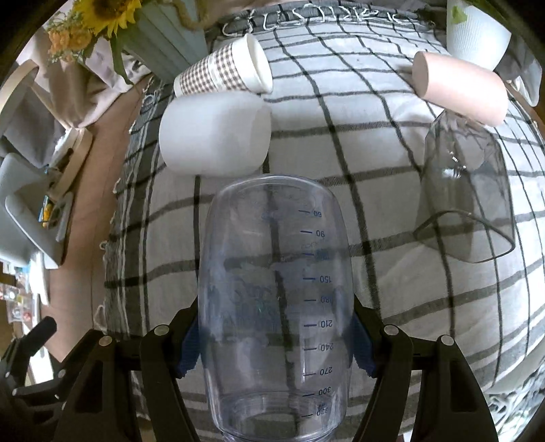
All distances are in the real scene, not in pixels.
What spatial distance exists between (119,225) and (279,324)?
20.3 cm

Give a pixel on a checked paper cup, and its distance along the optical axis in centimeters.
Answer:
[221, 68], 14.3 centimeters

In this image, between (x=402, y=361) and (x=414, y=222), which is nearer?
(x=402, y=361)

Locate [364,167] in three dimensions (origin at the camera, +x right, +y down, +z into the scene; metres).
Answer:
(0.067, -0.050, 0.143)

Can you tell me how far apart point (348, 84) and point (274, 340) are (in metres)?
0.24

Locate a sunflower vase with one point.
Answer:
(159, 37)

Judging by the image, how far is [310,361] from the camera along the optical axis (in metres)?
0.07

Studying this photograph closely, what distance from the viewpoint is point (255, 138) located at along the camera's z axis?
0.12m

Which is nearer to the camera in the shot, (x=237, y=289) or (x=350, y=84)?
(x=237, y=289)

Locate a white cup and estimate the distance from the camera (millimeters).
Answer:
(214, 135), 113 millimeters

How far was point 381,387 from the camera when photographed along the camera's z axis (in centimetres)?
4.6

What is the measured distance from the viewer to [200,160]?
12.6cm

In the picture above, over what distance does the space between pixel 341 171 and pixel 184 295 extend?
5.91 inches

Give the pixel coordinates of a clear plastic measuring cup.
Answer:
[276, 299]

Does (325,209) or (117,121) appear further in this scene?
(117,121)

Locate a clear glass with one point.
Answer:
[467, 201]

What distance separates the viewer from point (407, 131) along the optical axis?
144mm

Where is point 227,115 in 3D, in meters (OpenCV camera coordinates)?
(-0.029, -0.071, 0.109)

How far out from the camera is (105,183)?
0.22 meters

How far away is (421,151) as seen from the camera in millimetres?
136

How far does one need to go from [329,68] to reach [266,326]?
0.874 feet

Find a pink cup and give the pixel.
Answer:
(459, 88)

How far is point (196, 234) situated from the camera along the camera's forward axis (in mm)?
154
